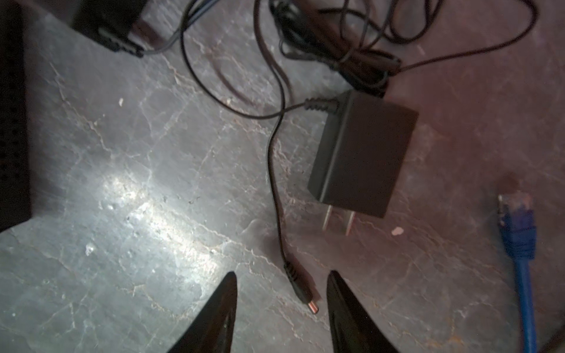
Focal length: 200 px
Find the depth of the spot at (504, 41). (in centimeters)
11.1cm.

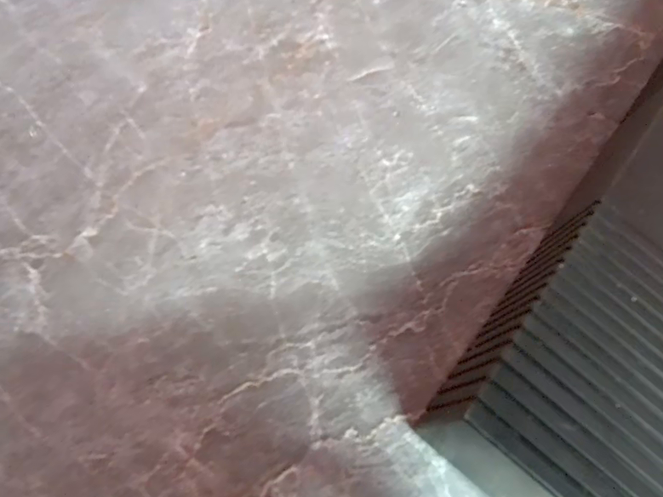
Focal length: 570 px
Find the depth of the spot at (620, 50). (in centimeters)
16.3cm.

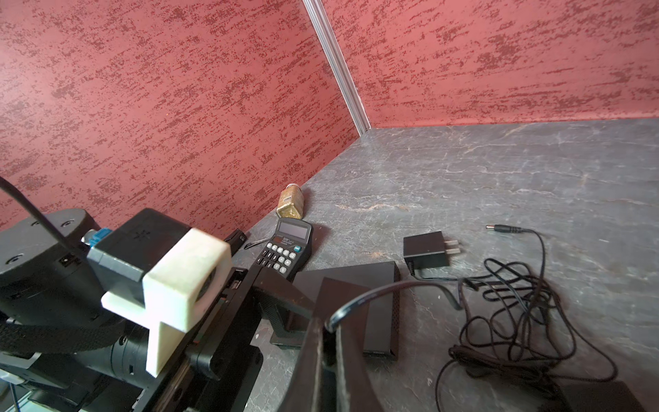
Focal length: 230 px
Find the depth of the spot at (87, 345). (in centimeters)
14.4cm.

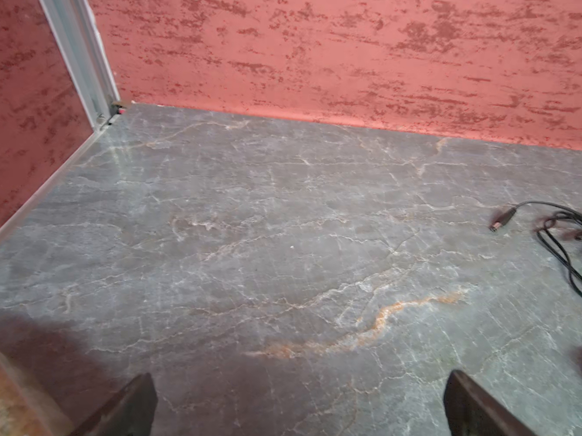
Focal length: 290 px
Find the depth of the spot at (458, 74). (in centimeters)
38.6cm.

